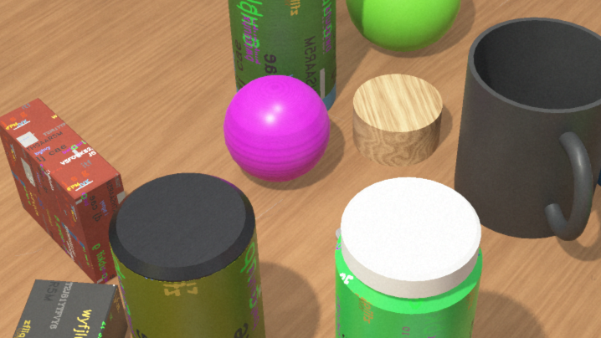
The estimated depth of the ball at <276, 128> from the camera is 586 mm.
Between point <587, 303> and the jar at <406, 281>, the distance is 206 mm.
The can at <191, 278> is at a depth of 425 mm.
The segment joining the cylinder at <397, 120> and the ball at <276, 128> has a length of 86 mm.
